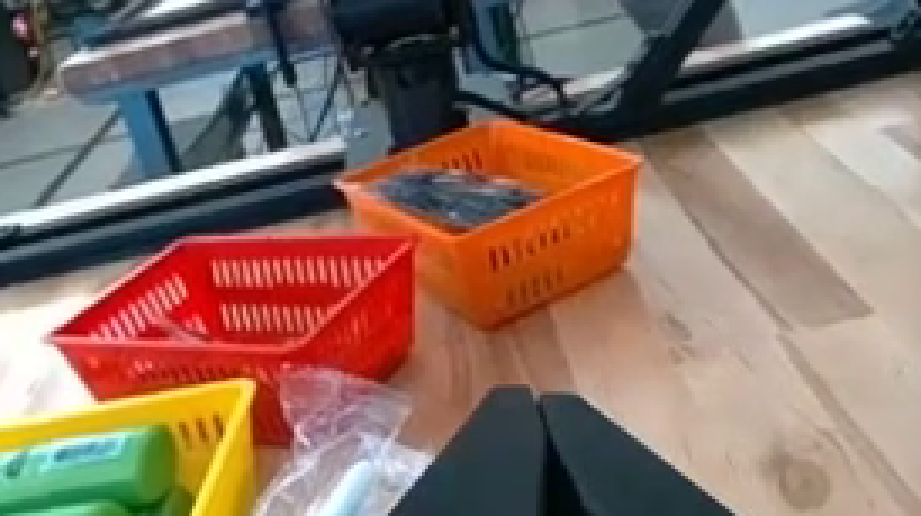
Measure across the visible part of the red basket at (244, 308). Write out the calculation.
Physical size ≈ 16.5 cm
Opposite edges: (52, 340), (409, 340)
Size in the image = 409 - 52 = 357 px
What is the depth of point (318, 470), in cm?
28.8
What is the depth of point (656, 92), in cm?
73.9
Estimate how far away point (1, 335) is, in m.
0.68
